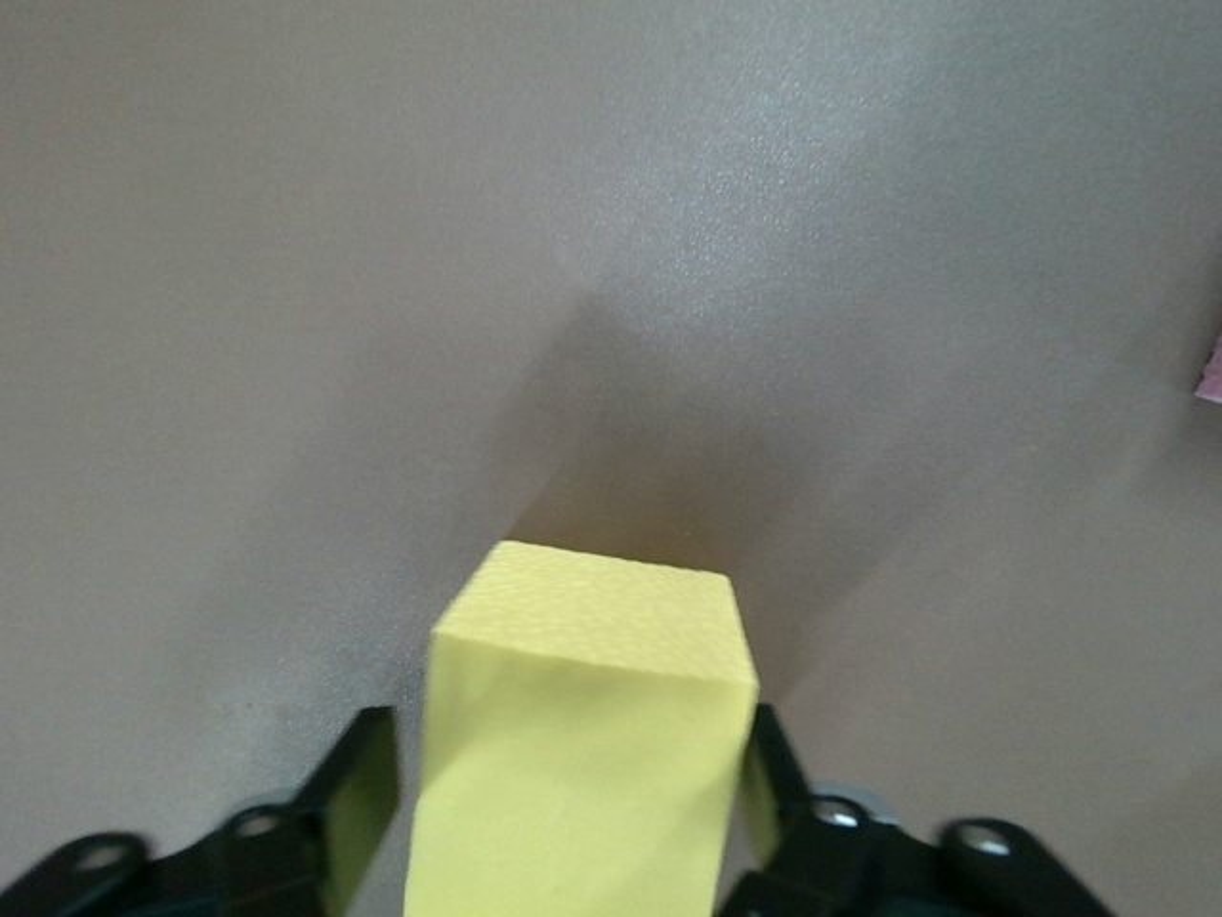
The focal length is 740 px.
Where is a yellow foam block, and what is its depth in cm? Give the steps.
Pixel: (592, 702)
Endpoints: (427, 726), (740, 757)
Apparent size = √((740 - 427)² + (757 - 726)²) = 315 px
Physical size ≈ 5.8 cm
Distance = focal length · physical size / apparent size = 740 · 5.8 / 315 = 13.6 cm
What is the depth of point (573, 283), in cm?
17.9
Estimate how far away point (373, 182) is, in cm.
17.8
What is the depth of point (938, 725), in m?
0.193
